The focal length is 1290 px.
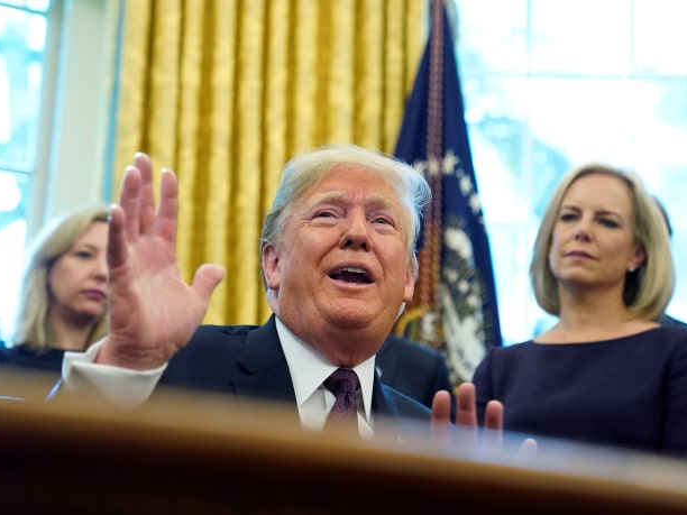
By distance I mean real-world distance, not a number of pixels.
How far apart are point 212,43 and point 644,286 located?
111 inches

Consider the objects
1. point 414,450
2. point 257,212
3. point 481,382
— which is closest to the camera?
point 414,450

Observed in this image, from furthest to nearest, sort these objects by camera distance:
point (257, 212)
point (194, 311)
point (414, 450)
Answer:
point (257, 212) → point (194, 311) → point (414, 450)

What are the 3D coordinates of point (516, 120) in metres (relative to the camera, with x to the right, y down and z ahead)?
(0.82, -0.65, 6.05)

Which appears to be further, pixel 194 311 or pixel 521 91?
pixel 521 91

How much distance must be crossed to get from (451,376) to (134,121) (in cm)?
172

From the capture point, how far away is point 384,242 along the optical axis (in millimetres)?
2657

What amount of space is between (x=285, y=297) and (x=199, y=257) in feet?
9.61

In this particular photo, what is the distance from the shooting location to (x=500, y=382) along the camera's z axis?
11.2 ft

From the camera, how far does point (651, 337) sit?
3267mm

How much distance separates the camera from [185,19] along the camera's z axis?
564cm

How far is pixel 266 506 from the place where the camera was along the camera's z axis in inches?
27.5

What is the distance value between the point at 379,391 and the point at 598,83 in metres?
3.93

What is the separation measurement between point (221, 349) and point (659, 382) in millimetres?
1211

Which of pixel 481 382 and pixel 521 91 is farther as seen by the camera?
pixel 521 91

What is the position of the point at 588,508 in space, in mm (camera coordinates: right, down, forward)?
(132, 135, 688)

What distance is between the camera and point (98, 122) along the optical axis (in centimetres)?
570

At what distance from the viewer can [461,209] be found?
5552 mm

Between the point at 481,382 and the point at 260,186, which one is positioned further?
the point at 260,186

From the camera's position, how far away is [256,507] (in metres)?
0.70

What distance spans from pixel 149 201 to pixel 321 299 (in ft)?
1.91

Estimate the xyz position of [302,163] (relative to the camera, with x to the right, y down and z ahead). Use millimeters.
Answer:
(-87, -200, 2726)

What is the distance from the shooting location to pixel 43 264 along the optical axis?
4017 millimetres
